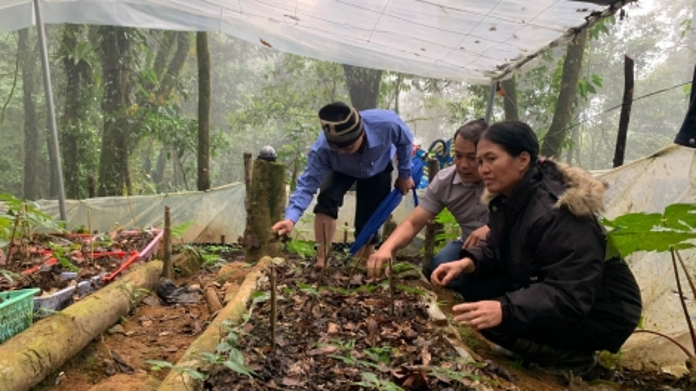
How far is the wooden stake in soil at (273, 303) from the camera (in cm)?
212.7
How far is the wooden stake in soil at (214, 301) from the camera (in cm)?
358.1
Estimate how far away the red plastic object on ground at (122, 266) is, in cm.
406.2
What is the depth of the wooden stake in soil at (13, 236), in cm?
343.8
